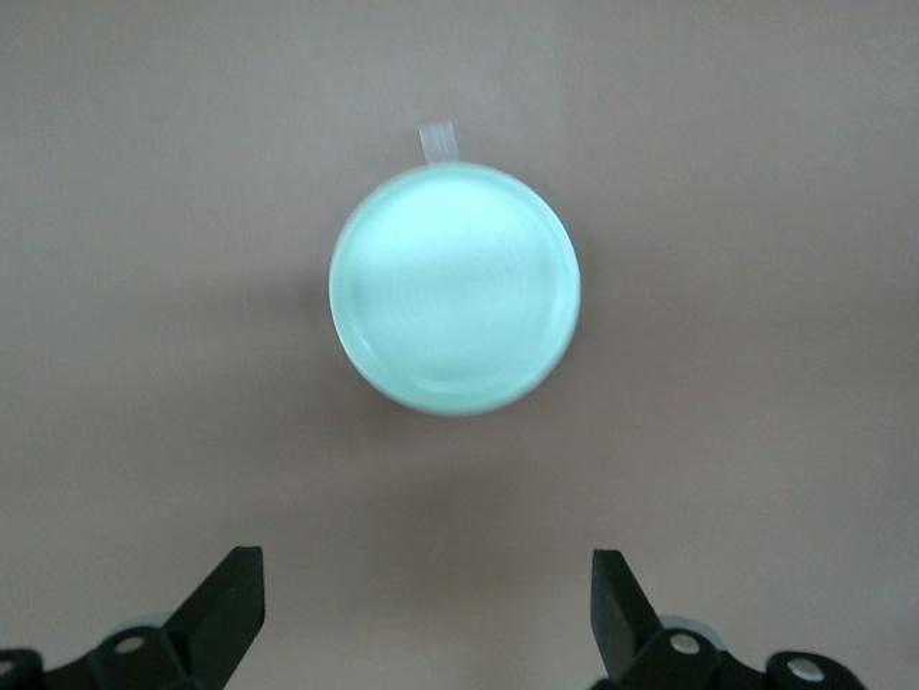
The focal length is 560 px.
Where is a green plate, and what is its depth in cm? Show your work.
Location: (454, 279)
Edge pixels: (329, 288), (579, 288)
Apparent span = 579 - 329 = 250 px
True span ~ 18.8 cm
Depth = focal length * true span / apparent span = 560 * 18.8 / 250 = 42.1 cm
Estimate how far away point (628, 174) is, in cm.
41.0
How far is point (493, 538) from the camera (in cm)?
48.2
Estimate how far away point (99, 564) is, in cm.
45.5
